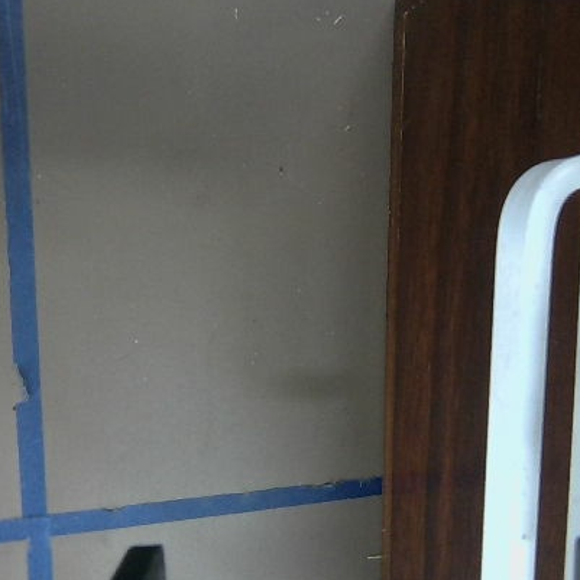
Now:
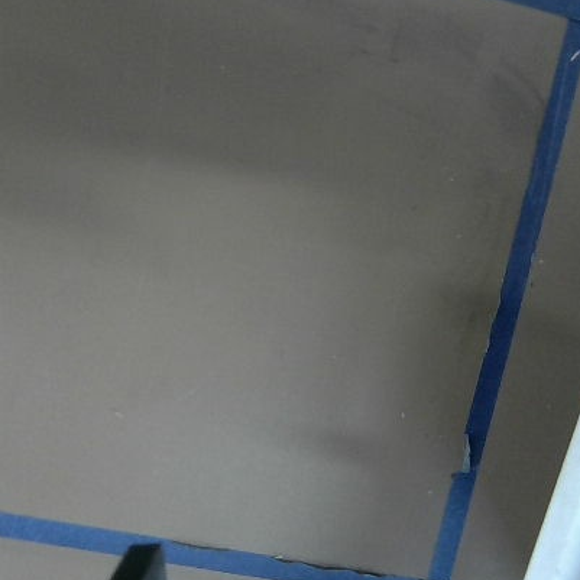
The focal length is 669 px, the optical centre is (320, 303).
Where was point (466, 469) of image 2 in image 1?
[26, 398]
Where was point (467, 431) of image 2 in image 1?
[15, 361]
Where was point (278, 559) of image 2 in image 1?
out of view
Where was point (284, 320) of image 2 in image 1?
out of view
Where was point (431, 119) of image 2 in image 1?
out of view
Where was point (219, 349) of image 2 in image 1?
out of view
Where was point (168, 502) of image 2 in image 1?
out of view
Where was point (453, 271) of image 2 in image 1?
out of view
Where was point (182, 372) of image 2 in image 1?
out of view
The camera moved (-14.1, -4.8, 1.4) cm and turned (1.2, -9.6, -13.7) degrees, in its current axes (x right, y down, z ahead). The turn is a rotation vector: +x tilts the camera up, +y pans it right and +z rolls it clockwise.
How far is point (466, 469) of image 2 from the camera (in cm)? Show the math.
Match in image 1: (26, 398)
Lens distortion: small
Corrected for the turn = (26, 398) rotated by (-1.2, 9.6, 13.7) degrees = (136, 351)
Shift in x = 136 - 466 = -330 px
Pixels from centre = 136 - 320 = -184 px
Depth = (focal length * move right - pixels from centre * move ahead) / shift = (669 * (-14.1) - (-184) * 1.4) / (-330) = (-9432.9 - (-257.6)) / (-330) = -9175.3 / (-330) = 27.8 cm
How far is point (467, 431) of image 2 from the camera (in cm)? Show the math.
Match in image 1: (15, 361)
Lens distortion: small
Corrected for the turn = (15, 361) rotated by (-1.2, 9.6, 13.7) degrees = (135, 314)
Shift in x = 135 - 467 = -332 px
Pixels from centre = 135 - 320 = -185 px
Depth = (focal length * move right - pixels from centre * move ahead) / shift = (669 * (-14.1) - (-185) * 1.4) / (-332) = (-9432.9 - (-259)) / (-332) = -9173.9 / (-332) = 27.6 cm
